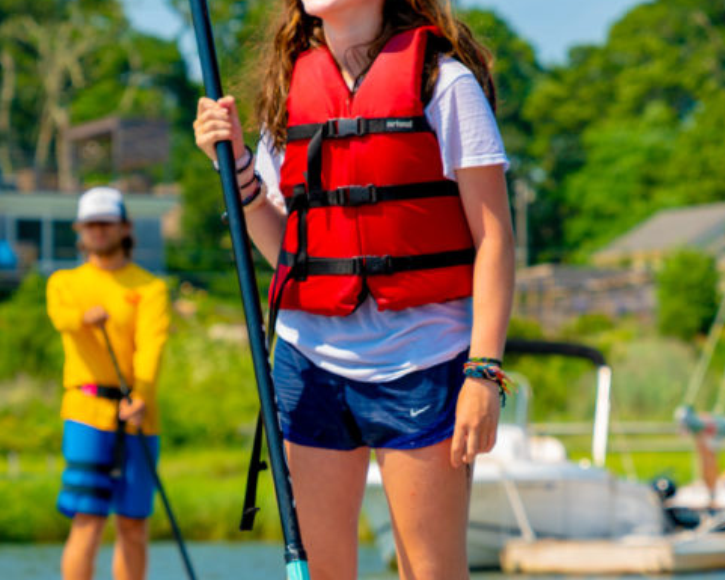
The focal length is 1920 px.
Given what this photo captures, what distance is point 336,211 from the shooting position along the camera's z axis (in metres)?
4.16

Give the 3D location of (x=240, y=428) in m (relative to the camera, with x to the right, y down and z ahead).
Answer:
(-2.06, 2.34, 32.39)

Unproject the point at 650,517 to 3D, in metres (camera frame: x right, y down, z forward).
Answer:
(3.21, 2.54, 21.41)

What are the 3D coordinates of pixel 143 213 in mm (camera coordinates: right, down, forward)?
(-5729, -2014, 50426)

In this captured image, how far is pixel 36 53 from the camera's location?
74.3 meters

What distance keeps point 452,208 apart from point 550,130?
76.1 m

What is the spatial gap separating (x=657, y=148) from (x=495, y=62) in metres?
71.7

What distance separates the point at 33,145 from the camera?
7143 cm

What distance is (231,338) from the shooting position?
39.7 m

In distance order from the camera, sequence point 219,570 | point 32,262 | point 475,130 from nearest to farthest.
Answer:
point 475,130, point 219,570, point 32,262

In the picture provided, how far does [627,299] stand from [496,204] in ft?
163

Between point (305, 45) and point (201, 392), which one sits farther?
point (201, 392)

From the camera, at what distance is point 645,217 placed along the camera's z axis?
239 feet

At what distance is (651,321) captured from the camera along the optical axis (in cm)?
5041

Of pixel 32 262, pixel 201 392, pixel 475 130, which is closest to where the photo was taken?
pixel 475 130

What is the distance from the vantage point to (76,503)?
856 cm

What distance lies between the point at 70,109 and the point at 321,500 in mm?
67602

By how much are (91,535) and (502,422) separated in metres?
17.7

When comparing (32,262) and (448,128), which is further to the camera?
(32,262)

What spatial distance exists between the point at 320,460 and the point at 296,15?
1.05 m

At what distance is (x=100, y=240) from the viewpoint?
8.66 metres

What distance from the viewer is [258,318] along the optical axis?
4.07 m

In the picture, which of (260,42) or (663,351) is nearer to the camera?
(260,42)
